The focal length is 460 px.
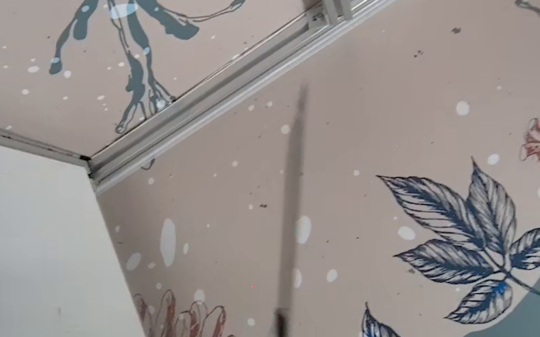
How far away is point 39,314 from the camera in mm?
446

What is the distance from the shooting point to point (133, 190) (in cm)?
71.6

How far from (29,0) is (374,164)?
428mm

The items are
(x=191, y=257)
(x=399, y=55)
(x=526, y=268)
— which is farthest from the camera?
(x=191, y=257)

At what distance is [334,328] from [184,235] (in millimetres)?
246

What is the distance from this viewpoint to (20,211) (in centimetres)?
49.3

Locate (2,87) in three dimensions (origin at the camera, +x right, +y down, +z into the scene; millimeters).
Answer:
(-295, -83, 502)

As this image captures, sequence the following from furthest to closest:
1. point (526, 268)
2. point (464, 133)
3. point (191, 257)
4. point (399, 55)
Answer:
point (191, 257)
point (399, 55)
point (464, 133)
point (526, 268)

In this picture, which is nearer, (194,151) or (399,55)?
(399,55)

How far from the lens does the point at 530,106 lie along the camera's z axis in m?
0.565

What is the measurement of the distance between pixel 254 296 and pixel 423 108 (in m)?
0.323

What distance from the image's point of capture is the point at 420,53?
0.616m

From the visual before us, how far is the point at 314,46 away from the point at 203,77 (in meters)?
0.163

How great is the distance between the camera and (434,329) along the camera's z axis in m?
0.556

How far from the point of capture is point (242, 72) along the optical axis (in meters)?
0.671

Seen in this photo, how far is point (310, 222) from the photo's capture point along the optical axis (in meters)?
0.622

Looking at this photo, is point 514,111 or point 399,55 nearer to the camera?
point 514,111

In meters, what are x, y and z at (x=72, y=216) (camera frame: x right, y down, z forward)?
(-0.247, 0.056, 0.570)

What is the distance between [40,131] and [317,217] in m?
0.382

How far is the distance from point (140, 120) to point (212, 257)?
220mm

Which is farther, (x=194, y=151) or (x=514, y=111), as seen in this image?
(x=194, y=151)

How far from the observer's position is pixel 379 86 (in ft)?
2.049

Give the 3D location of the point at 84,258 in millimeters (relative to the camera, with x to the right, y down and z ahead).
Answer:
(-225, 102, 552)
